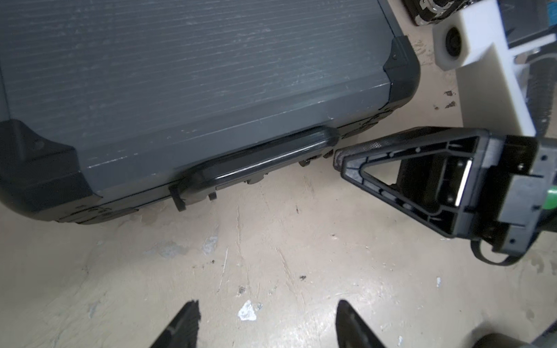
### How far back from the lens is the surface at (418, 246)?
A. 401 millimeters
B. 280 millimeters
B.

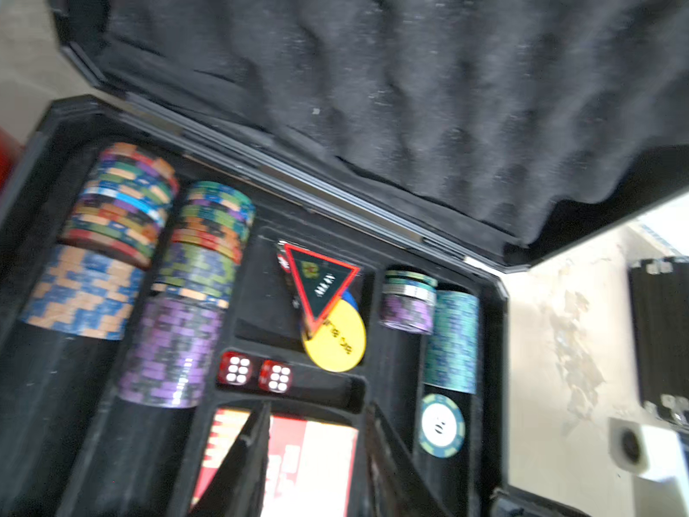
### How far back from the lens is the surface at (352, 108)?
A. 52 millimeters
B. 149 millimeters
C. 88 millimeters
B.

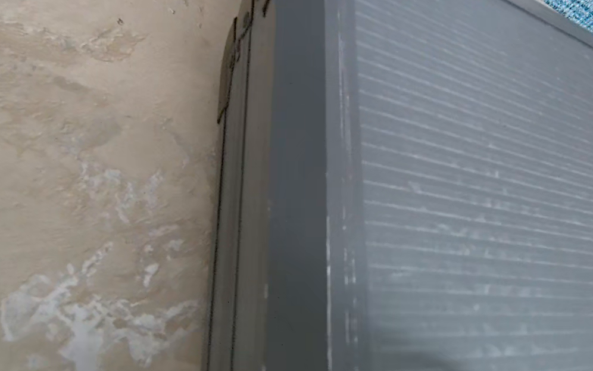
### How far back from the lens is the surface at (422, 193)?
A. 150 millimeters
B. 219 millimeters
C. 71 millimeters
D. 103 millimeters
D.

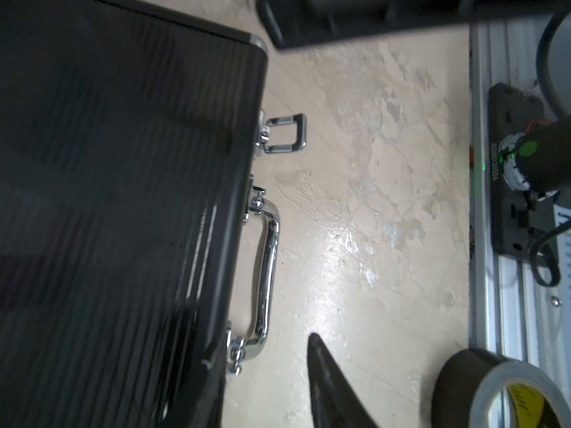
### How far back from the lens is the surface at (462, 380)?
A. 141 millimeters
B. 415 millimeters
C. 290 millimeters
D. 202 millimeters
D.

